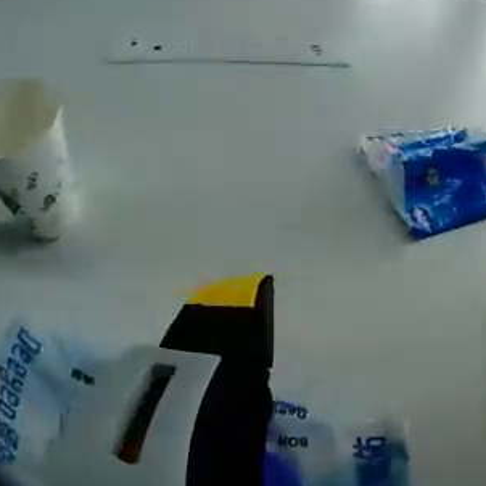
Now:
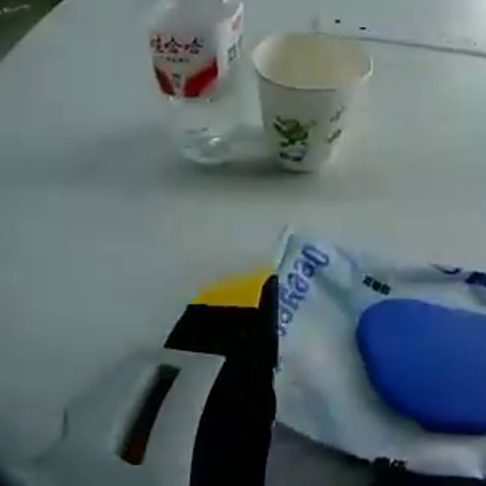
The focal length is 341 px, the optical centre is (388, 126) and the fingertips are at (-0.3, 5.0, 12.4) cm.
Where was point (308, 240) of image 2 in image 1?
[24, 324]
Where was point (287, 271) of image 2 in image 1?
[6, 356]
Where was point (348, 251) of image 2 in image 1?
[62, 339]
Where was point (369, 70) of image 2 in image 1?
[53, 125]
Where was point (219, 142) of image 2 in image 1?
out of view
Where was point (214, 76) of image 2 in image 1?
out of view
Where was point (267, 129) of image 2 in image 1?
[1, 196]
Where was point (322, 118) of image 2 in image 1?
[19, 187]
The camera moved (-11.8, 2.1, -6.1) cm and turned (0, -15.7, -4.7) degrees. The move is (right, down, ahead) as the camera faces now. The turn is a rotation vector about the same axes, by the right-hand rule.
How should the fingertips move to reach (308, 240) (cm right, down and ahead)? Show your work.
Match in image 1: (24, 324)
Lens distortion: too large to triangulate
Estimated depth ≈ 17.5 cm
Right of the camera ≈ -4.4 cm
Down from the camera ≈ 6.2 cm
From the fingertips = (right, down, depth) - fingertips = (-4.4, 6.2, 17.5) - (-0.3, 5.0, 12.4) = (-4.1, 1.2, 5.1) cm
Is that point where the fingertips would close? no
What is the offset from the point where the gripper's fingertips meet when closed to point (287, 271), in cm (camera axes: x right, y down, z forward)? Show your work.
Match in image 1: (6, 356)
Lens distortion: too large to triangulate
Estimated depth ≈ 15.3 cm
Right of the camera ≈ -5.0 cm
Down from the camera ≈ 7.2 cm
From the fingertips = (right, down, depth) - fingertips = (-5.0, 7.2, 15.3) - (-0.3, 5.0, 12.4) = (-4.7, 2.2, 2.9) cm
Is that point where the fingertips would close? no
